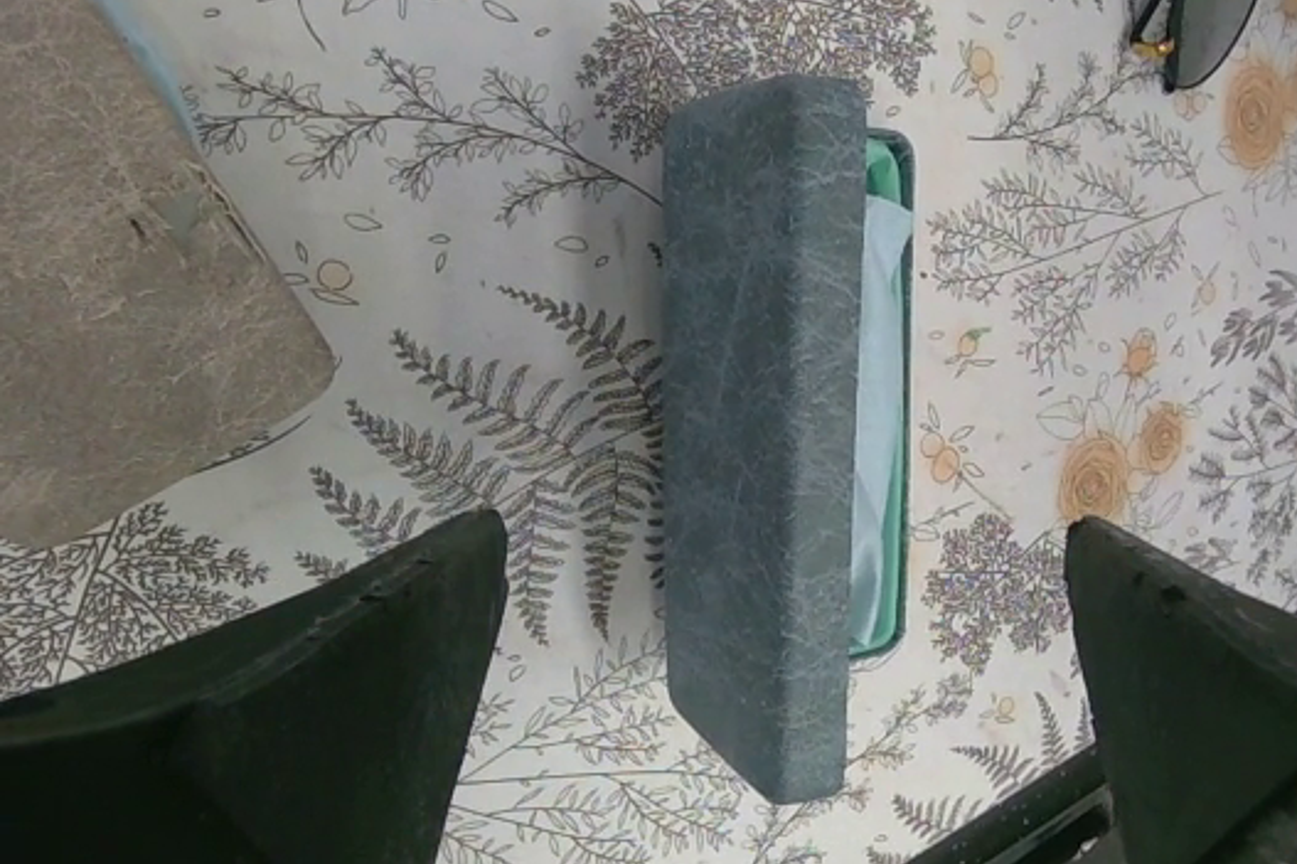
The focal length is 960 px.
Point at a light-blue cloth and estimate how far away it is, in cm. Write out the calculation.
Location: (889, 222)
Edges: (868, 649), (889, 204)
Size in the image = sqrt((889 - 868)^2 + (649 - 204)^2) = 445 px
Physical size: about 13.7 cm
Distance = focal length * physical size / size in the image = 960 * 13.7 / 445 = 29.6 cm
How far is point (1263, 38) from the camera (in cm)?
39.6
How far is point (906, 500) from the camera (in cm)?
30.1
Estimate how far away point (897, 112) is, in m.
0.303
